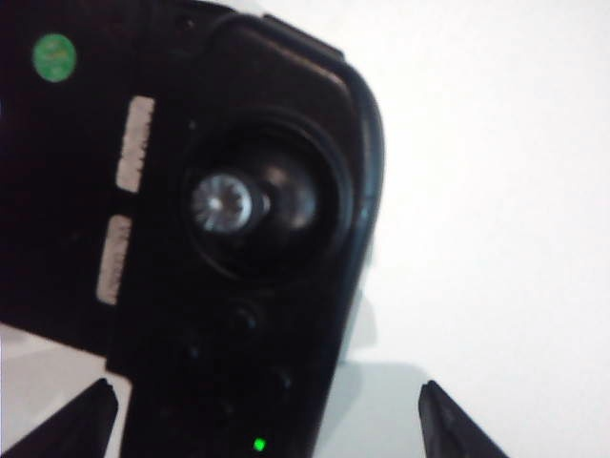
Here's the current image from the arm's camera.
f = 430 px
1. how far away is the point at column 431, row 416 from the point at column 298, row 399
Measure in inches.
~1.3 in
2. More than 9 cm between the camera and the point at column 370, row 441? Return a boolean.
True
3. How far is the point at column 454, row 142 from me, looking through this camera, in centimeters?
~10.8 cm
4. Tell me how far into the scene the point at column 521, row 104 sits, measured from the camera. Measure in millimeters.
~103 mm
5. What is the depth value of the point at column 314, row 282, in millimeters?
~77 mm
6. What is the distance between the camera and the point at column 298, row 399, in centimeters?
~8.1 cm
